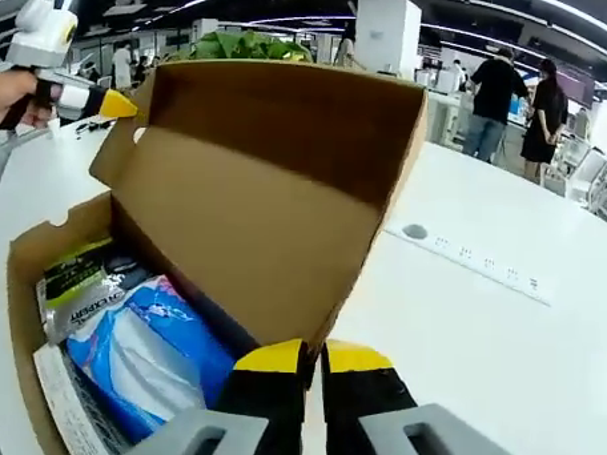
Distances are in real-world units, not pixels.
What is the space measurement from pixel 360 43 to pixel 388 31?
24.76 inches

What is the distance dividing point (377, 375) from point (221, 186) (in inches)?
6.53

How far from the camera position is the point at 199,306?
7.24 inches

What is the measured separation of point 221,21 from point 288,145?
24.242 feet

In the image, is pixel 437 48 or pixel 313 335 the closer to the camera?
pixel 313 335

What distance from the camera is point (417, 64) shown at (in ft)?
16.103

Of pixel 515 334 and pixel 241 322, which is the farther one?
pixel 515 334

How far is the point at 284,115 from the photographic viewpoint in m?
0.190

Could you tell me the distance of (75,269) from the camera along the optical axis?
22.9 centimetres

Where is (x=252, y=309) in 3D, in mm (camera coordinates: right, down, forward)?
(-30, 48, 158)

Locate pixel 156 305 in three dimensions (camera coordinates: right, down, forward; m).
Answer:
(-0.100, 0.053, 0.167)

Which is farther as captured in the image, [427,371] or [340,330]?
[340,330]

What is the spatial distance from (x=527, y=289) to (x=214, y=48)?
0.670 m

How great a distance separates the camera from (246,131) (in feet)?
0.672

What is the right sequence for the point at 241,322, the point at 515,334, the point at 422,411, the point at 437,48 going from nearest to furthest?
1. the point at 422,411
2. the point at 241,322
3. the point at 515,334
4. the point at 437,48

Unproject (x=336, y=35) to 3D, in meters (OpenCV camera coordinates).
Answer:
(0.707, -4.324, 5.215)

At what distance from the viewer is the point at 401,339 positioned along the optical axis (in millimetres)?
248

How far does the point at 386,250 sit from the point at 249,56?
45.4 cm

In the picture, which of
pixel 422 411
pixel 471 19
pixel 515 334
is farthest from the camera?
pixel 471 19

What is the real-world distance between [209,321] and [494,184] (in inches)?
29.02

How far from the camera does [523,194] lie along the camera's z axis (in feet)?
1.903

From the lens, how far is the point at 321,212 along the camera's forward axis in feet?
0.537

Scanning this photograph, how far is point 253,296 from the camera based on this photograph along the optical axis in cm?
16.1
